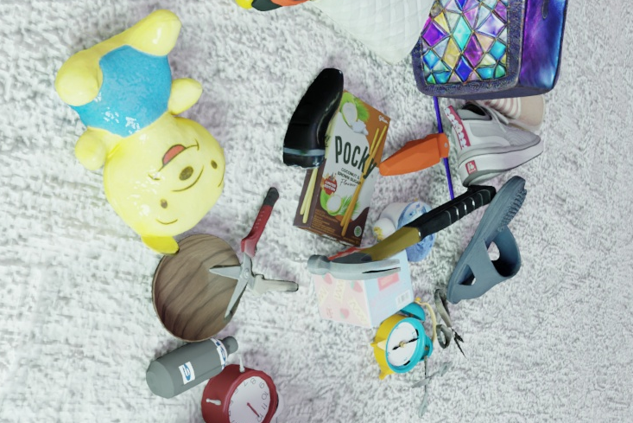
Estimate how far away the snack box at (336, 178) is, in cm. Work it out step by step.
Edges: (361, 99), (326, 237)
Real size across the view ≈ 18.9 cm
Size in the image = √((361 − 326)² + (237 − 99)²) = 142 px
Focal length ≈ 790 px
Depth = focal length × real size ÷ size in the image = 790 × 18.9 ÷ 142 = 105.1 cm
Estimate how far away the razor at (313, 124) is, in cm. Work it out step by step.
Edges: (329, 67), (299, 167)
Real size across the view ≈ 13.0 cm
Size in the image = √((329 − 299)² + (167 − 67)²) = 104 px
Depth = focal length × real size ÷ size in the image = 790 × 13.0 ÷ 104 = 98.8 cm
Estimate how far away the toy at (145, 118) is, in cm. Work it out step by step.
Edges: (104, 40), (174, 254)
Real size across the view ≈ 22.5 cm
Size in the image = √((174 − 104)² + (254 − 40)²) = 225 px
Depth = focal length × real size ÷ size in the image = 790 × 22.5 ÷ 225 = 79.0 cm
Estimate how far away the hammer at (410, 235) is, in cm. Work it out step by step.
Edges: (311, 272), (496, 191)
Real size across the view ≈ 27.4 cm
Size in the image = √((496 − 311)² + (272 − 191)²) = 202 px
Depth = focal length × real size ÷ size in the image = 790 × 27.4 ÷ 202 = 107.2 cm
